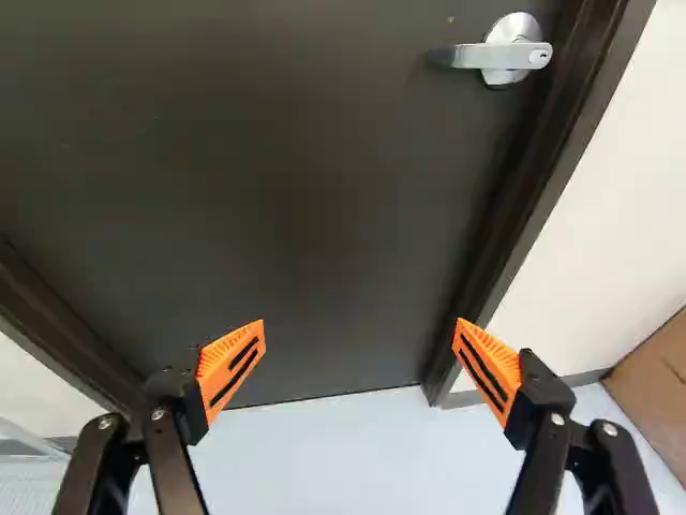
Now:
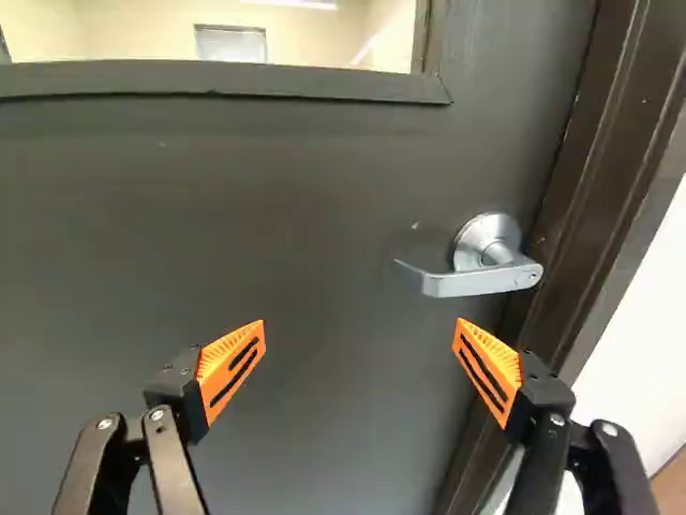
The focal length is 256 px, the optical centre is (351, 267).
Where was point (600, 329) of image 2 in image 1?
[595, 122]
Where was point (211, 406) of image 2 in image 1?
on the gripper
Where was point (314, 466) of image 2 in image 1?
[349, 271]
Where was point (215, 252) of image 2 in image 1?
[291, 29]
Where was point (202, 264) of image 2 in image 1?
[280, 40]
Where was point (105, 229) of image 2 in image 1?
out of view
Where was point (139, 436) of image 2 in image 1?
on the gripper
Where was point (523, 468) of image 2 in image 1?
on the gripper
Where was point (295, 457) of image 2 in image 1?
[335, 258]
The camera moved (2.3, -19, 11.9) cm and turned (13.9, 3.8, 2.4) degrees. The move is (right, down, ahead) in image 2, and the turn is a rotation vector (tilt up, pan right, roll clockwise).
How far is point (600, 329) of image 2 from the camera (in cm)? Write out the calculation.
Same point in image 1: (595, 122)
Lens distortion: too large to triangulate
Estimated depth ≈ 27.9 cm
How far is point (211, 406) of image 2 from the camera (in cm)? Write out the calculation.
Same point in image 1: it moves with the camera, so can't triangulate
Estimated depth ≈ 12.7 cm
